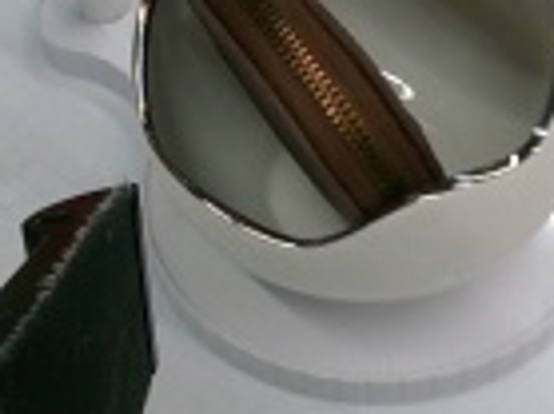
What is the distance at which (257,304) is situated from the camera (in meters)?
0.282

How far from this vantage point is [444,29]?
0.246 meters

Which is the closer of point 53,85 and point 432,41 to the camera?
point 432,41

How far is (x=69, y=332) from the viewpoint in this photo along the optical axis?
86 millimetres

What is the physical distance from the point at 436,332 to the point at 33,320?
20.5 centimetres

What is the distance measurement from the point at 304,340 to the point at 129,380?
17.4 centimetres

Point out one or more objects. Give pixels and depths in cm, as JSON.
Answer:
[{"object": "brown zipped pouch", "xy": [308, 61], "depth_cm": 21.2}]

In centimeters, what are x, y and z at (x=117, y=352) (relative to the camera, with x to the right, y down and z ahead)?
(-1.8, 1.6, 9.8)

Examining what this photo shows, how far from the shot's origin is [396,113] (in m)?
0.210

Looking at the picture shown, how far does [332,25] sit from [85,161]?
0.514 feet

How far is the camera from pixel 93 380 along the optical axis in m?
0.091

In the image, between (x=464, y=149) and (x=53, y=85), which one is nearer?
(x=464, y=149)

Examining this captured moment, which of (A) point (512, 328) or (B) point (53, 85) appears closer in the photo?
(A) point (512, 328)

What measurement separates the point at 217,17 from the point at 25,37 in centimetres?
18.9

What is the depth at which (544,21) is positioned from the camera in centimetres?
22.5

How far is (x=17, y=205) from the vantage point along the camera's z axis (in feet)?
1.089

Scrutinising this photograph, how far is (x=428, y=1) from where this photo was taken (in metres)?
0.250

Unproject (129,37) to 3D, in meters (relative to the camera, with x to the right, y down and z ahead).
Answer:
(-0.058, -0.067, 0.365)
